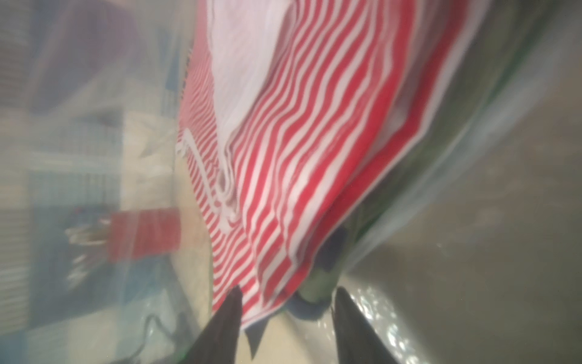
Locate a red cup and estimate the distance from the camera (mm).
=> (144, 232), 406 mm
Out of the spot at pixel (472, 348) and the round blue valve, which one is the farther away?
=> not in view
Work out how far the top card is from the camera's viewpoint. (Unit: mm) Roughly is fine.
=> no top card in this image
